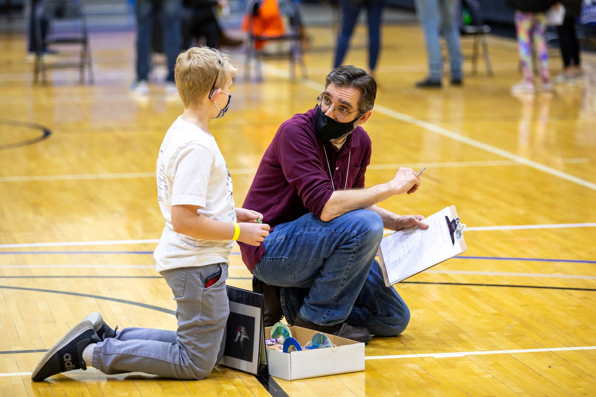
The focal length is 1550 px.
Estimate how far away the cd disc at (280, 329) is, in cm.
495.7
